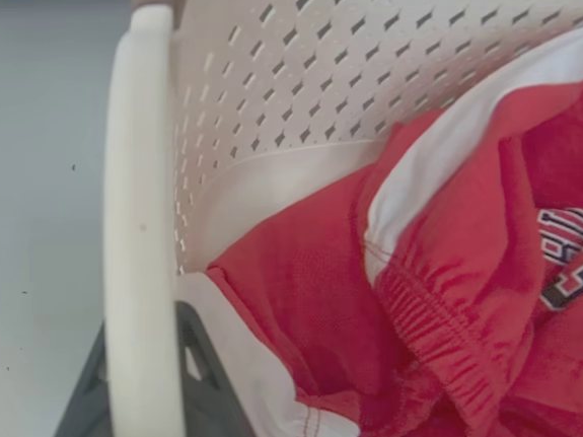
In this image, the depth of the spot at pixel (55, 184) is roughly 23 cm.
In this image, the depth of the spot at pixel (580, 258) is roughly 20 cm.
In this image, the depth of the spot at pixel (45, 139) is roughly 23 cm.
